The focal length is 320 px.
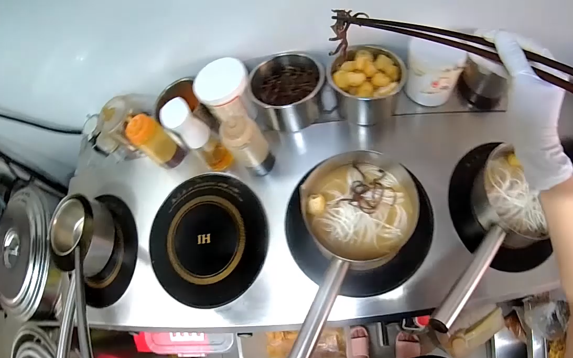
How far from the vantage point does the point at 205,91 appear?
0.644 meters

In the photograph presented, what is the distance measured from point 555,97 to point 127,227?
2.692 feet

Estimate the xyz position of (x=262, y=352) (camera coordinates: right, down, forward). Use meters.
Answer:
(-0.097, 0.561, 0.947)

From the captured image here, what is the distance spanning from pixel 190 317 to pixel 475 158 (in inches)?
34.21

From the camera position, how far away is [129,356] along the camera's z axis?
3.137 feet

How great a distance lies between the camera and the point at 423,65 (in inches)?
22.40

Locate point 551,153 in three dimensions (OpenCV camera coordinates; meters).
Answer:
(0.241, -0.033, 0.224)

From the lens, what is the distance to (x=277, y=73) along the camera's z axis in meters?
0.675

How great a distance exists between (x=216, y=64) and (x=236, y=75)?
0.050 meters

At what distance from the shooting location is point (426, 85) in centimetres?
60.1

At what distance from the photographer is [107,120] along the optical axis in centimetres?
70.7

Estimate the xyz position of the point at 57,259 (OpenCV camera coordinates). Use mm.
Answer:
(-596, 172, 648)

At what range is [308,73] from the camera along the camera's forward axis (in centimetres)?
67.9

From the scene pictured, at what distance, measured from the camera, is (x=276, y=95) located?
673 mm

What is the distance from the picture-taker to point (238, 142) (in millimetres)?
556

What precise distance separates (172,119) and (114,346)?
99.9 cm
